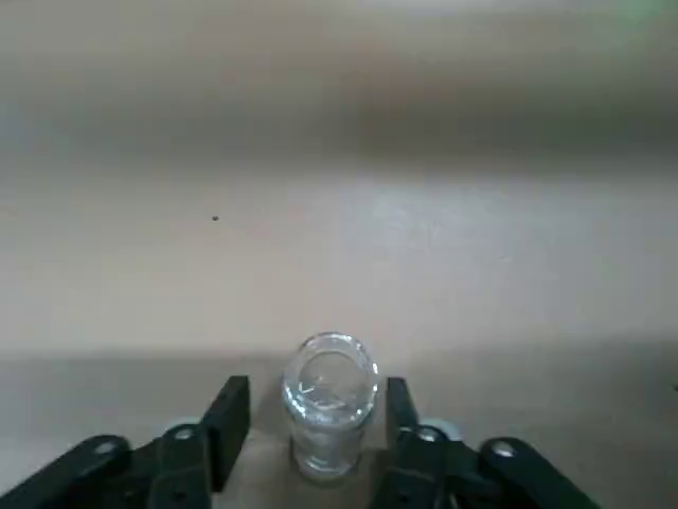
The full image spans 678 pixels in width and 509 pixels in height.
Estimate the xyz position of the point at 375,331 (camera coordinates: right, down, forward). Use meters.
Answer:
(0.016, 0.032, 0.185)

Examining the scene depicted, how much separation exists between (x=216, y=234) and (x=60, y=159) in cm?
11.5

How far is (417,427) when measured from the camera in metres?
0.107

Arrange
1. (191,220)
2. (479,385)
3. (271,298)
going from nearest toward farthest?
(479,385) < (271,298) < (191,220)

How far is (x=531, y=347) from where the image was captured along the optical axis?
183mm

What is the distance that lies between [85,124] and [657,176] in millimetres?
357

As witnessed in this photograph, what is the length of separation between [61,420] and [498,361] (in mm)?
180

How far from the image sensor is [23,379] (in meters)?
0.168

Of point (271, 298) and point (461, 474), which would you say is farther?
point (271, 298)

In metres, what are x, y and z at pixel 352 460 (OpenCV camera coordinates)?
(0.004, 0.072, 0.148)

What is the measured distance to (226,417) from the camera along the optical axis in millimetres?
119

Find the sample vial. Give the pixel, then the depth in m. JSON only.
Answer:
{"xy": [328, 406], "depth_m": 0.122}

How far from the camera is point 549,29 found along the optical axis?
347 millimetres

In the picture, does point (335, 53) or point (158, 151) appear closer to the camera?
point (158, 151)

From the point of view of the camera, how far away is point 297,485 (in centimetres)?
15.0

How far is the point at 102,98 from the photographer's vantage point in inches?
10.86

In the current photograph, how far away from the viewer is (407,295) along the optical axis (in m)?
0.196

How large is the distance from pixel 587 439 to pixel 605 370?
1.31 inches
